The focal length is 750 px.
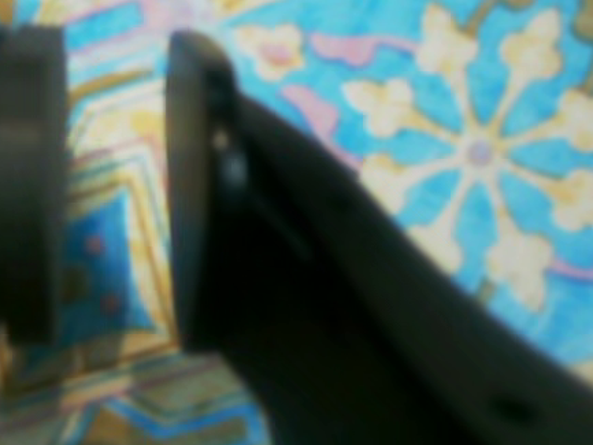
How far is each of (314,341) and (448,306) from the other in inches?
0.52

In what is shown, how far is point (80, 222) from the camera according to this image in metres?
0.157

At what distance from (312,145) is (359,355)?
3.1 cm

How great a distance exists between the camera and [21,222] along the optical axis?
0.084 m

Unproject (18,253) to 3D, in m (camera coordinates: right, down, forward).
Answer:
(-0.033, 0.004, 0.086)

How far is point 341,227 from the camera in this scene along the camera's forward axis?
3.18 inches

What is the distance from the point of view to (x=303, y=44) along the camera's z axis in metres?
0.165

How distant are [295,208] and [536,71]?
0.346 feet

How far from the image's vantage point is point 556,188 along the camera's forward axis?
171 mm

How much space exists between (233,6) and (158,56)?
0.020 meters

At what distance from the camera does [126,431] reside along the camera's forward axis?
15.8 centimetres

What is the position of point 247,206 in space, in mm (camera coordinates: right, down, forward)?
(-6, -2, 85)

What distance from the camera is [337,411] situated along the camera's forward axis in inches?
3.05

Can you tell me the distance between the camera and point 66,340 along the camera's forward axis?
15.7 centimetres

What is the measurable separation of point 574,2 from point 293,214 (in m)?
0.116

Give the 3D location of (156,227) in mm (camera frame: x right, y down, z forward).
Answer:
(-30, 1, 160)

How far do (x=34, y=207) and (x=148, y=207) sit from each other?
7.6 cm

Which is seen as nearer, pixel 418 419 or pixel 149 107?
pixel 418 419

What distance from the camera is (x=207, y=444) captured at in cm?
16.1
